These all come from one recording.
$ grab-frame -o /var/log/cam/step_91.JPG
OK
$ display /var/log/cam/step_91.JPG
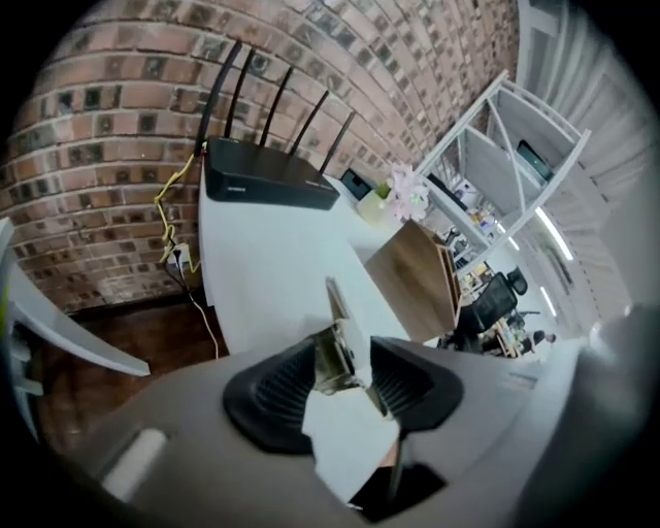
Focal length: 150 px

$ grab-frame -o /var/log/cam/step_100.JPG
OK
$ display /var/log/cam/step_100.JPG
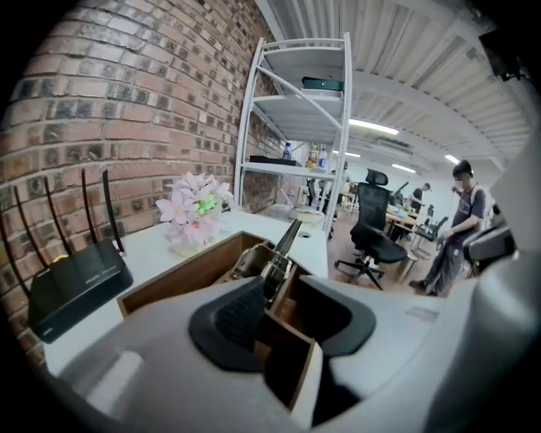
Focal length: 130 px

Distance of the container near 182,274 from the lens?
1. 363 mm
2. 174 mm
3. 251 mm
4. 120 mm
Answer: 4. 120 mm
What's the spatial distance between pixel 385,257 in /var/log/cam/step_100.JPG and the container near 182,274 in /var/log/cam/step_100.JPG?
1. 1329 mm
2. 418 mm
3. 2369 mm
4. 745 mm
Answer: 1. 1329 mm
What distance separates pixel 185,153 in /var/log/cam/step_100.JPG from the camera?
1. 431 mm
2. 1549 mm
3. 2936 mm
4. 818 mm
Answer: 1. 431 mm
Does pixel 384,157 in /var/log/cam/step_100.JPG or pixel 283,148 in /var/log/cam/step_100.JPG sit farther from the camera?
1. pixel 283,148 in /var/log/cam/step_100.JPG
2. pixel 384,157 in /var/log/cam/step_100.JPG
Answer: 2. pixel 384,157 in /var/log/cam/step_100.JPG
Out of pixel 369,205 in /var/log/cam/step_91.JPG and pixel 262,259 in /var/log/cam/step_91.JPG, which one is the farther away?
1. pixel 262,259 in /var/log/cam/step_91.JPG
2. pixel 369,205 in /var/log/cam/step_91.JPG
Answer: 2. pixel 369,205 in /var/log/cam/step_91.JPG
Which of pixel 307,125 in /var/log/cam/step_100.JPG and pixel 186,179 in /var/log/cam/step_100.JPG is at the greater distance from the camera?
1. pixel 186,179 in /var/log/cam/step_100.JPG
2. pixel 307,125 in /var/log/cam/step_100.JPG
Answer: 2. pixel 307,125 in /var/log/cam/step_100.JPG
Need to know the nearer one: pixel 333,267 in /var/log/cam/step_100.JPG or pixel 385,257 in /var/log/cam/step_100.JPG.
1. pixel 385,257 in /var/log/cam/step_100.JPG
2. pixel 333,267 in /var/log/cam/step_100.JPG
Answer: 1. pixel 385,257 in /var/log/cam/step_100.JPG
